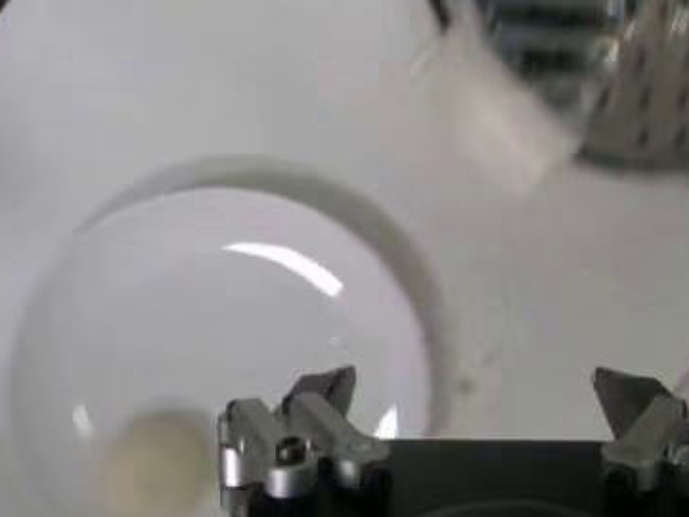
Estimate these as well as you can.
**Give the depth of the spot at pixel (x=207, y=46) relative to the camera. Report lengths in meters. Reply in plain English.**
The spot at pixel (x=207, y=46) has a depth from the camera of 0.484 m.

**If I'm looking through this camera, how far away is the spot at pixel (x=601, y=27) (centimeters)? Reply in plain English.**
From the viewpoint of this photo, the spot at pixel (x=601, y=27) is 34.4 cm away.

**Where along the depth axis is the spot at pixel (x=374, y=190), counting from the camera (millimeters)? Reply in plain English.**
From the lens, the spot at pixel (x=374, y=190) is about 499 mm away.

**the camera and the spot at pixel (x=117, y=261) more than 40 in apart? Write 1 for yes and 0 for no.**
0

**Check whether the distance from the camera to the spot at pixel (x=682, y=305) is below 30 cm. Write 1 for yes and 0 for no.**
0

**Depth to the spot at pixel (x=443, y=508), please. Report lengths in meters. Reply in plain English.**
The camera is separated from the spot at pixel (x=443, y=508) by 0.141 m.

